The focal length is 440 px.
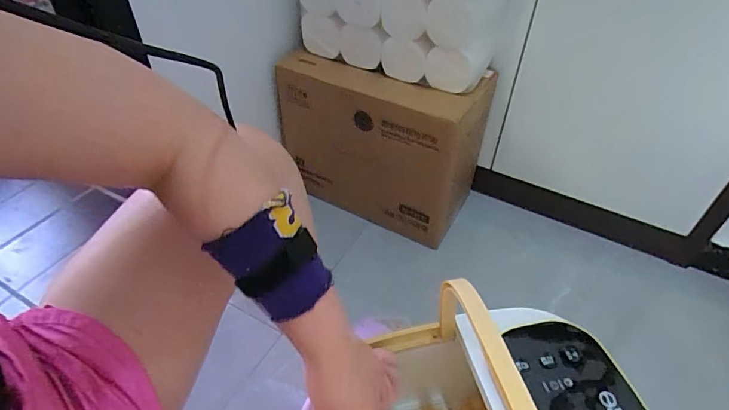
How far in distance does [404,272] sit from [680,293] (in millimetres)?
568

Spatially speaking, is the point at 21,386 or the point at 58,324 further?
the point at 58,324

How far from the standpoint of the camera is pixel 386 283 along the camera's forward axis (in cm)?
93.7

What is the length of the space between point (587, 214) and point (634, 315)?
0.241 meters

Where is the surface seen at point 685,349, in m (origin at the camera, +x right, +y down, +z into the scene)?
(0.599, 0.270, 0.828)

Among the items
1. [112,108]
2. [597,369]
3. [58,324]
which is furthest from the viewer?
[597,369]

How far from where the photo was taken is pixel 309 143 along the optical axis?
1063 mm

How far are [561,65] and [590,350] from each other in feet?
1.881

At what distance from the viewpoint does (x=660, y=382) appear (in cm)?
79.0

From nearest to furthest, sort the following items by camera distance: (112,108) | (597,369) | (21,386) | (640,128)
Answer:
(112,108) → (21,386) → (597,369) → (640,128)

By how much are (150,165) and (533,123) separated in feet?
2.701

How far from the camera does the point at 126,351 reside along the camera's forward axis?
0.437m

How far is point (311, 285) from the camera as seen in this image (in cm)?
38.0

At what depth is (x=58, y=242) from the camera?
1042mm

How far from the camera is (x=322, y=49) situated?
0.989m

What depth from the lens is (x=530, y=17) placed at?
78.1 cm

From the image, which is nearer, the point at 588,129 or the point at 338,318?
the point at 338,318

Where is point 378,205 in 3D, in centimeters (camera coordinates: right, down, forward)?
(3.3, 0.2, 104.5)

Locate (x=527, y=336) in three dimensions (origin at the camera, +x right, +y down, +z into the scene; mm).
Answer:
(192, 155, 525)

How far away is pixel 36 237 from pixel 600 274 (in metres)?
1.275

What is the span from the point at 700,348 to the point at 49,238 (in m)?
1.398

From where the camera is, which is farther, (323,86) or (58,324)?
(323,86)

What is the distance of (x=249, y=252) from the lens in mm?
356
